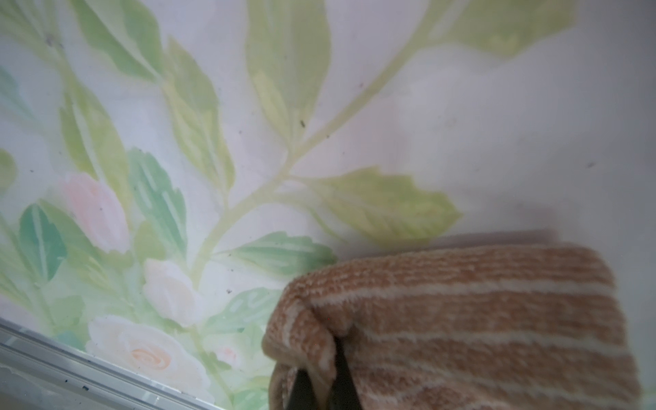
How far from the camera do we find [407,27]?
0.061 m

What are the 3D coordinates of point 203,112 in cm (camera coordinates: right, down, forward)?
(-4.2, -3.2, 8.0)

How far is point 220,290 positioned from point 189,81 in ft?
0.289

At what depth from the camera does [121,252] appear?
117 millimetres

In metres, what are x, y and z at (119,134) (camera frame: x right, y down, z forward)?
(-0.079, -0.028, 0.089)

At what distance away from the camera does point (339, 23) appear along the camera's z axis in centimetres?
6.3

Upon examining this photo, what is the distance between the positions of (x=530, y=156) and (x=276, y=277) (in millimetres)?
103

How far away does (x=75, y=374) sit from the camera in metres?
0.188

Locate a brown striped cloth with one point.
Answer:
(479, 319)

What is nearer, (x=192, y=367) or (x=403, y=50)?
(x=403, y=50)

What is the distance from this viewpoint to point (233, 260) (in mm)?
107

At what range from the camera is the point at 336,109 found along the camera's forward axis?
0.073m

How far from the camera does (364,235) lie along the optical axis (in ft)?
0.297

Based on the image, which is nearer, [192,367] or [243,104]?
[243,104]

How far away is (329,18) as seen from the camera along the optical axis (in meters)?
0.063

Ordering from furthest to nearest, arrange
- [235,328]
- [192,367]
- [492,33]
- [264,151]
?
[192,367] → [235,328] → [264,151] → [492,33]

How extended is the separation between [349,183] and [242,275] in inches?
2.64

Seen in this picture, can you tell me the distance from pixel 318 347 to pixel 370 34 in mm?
90
